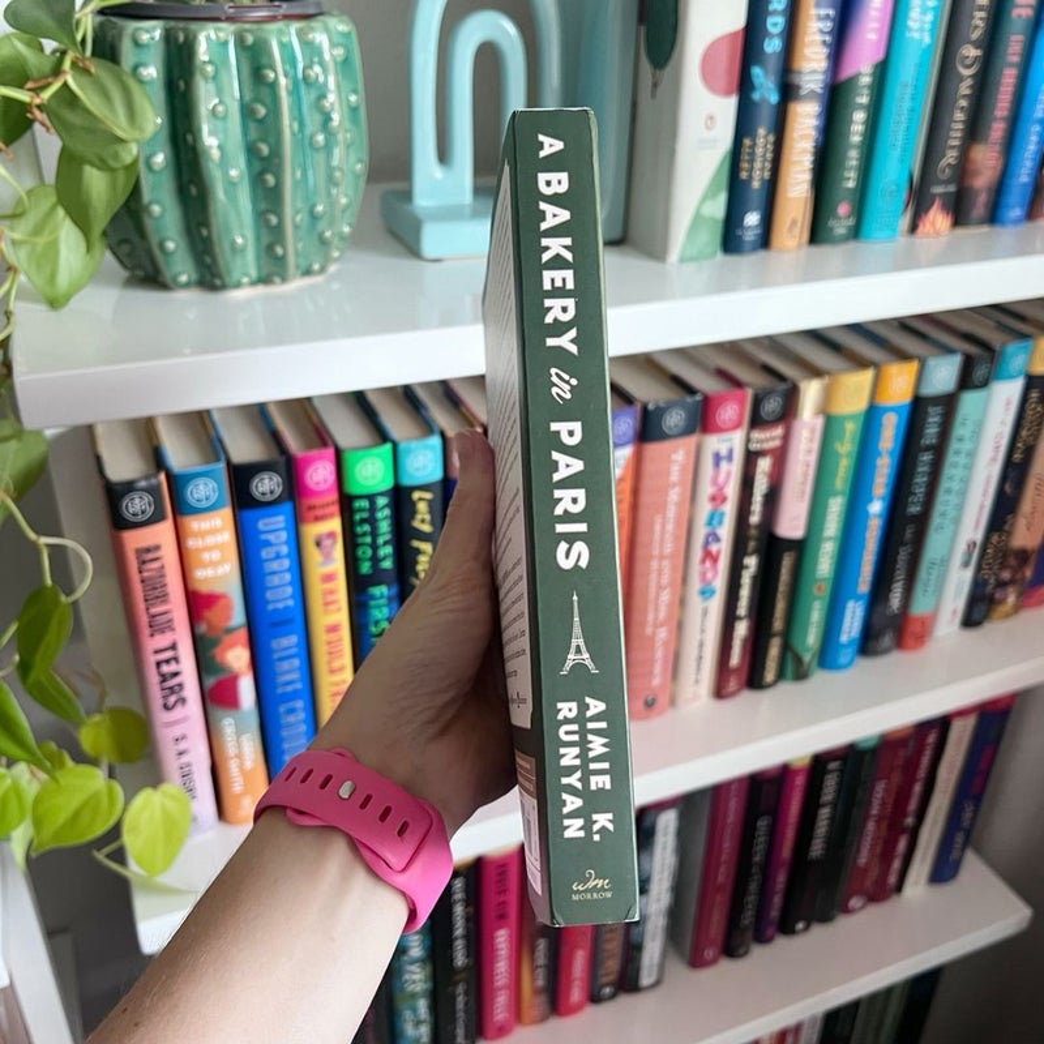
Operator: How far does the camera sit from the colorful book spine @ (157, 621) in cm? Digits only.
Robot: 98.8
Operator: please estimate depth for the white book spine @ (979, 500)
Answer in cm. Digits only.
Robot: 120.2
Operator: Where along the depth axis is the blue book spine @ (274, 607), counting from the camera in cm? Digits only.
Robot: 101.6
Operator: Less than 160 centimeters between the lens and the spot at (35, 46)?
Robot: Yes
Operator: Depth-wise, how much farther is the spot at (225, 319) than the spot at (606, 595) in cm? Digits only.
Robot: 20.6
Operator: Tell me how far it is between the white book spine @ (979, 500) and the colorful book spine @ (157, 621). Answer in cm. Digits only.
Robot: 60.5
